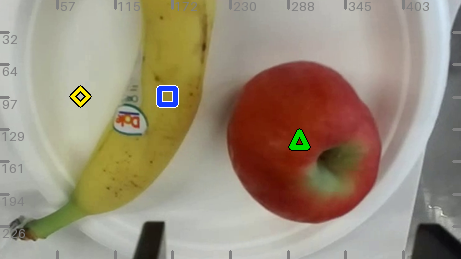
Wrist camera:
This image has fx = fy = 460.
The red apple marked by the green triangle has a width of 6.4 cm.
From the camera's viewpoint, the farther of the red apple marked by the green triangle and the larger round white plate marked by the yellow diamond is the larger round white plate.
